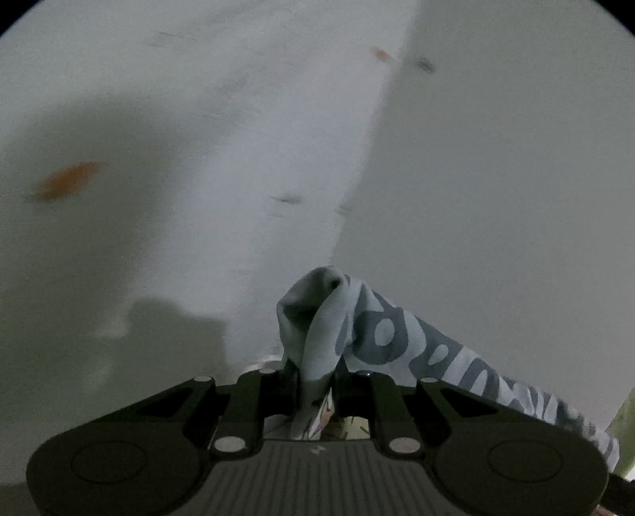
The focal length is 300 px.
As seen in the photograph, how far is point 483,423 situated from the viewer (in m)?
0.06

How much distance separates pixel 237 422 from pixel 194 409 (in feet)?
0.05

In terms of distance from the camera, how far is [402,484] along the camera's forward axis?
0.05 metres

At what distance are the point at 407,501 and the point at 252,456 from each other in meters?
0.03

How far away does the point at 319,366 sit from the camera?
111mm

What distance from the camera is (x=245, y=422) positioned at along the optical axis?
0.220 feet

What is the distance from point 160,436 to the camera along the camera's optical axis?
0.06 meters

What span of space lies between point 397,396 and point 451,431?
2.4 centimetres

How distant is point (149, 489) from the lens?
4.0 centimetres

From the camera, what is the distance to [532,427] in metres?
0.06

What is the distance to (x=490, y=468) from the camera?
4.6 centimetres

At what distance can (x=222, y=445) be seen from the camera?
0.188 ft

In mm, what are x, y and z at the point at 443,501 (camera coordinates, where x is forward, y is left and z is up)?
(41, -23, -41)

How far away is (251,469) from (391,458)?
1.19 inches

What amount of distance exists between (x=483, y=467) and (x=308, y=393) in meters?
0.08

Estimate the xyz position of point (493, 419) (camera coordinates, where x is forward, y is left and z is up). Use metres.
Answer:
(0.064, -0.047, -0.037)

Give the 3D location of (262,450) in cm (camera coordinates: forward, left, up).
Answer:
(5.8, 1.3, -3.8)

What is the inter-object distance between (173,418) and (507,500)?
80mm
